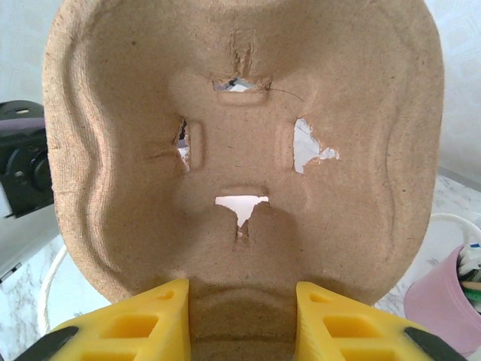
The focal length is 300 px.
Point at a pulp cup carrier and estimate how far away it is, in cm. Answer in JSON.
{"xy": [240, 150], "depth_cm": 11.7}
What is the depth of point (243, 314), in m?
0.08
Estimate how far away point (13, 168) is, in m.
0.19
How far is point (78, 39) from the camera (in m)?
0.07
